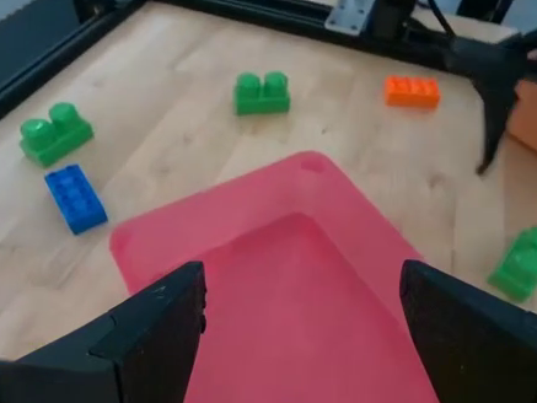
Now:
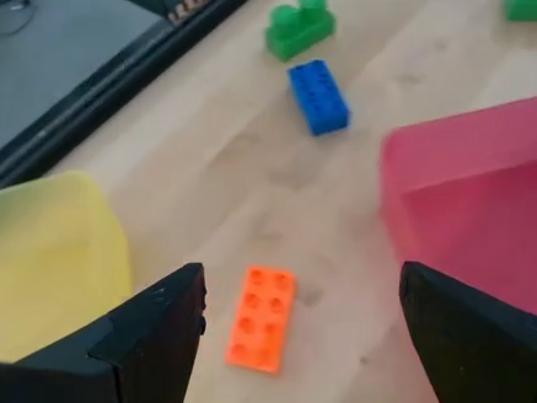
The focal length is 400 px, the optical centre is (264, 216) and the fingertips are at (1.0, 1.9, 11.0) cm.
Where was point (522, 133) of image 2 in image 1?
[242, 206]
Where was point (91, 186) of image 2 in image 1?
out of view
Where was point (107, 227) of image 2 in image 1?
out of view
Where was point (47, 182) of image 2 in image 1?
out of view
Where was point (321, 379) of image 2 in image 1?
out of view
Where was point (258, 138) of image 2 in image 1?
[19, 245]
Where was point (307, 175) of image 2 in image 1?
[69, 272]
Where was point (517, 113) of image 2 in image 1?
[238, 188]
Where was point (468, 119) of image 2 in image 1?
[196, 200]
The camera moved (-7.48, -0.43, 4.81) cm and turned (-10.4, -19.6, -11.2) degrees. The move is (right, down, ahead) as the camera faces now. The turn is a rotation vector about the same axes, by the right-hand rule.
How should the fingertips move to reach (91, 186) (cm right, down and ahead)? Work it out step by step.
Same point in image 1: out of view, so can't triangulate
Estimated depth ≈ 25.7 cm
Right of the camera = (x − centre x) × depth / focal length = (91 − 264) × 25.7 / 400 = -11.1 cm
Down from the camera = (y − centre y) × depth / focal length = (186 − 216) × 25.7 / 400 = -1.9 cm
Offset = (right, down, depth) − fingertips = (-11.1, -1.9, 25.7) − (1.0, 1.9, 11.0) = (-12.1, -3.8, 14.7) cm
Between the fingers? no
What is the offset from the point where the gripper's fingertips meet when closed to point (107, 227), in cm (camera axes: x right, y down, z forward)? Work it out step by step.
Same point in image 1: out of view, so can't triangulate
Estimated depth ≈ 26.5 cm
Right of the camera = (x − centre x) × depth / focal length = (107 − 264) × 26.5 / 400 = -10.4 cm
Down from the camera = (y − centre y) × depth / focal length = (227 − 216) × 26.5 / 400 = 0.7 cm
Offset = (right, down, depth) − fingertips = (-10.4, 0.7, 26.5) − (1.0, 1.9, 11.0) = (-11.4, -1.2, 15.5) cm
Between the fingers? no
